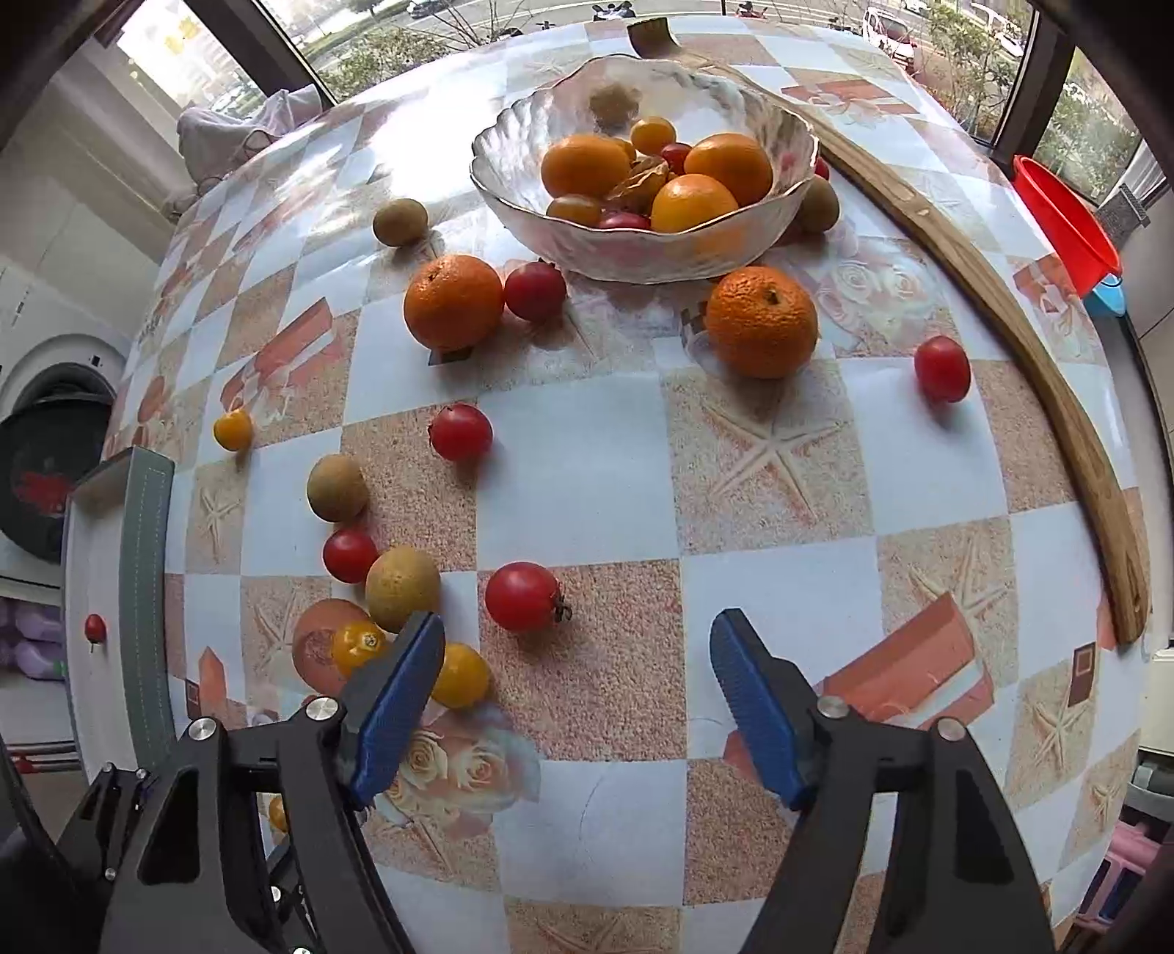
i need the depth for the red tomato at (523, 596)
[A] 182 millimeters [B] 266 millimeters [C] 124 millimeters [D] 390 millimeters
[C]
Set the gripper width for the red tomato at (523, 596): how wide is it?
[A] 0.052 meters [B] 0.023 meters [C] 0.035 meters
[B]
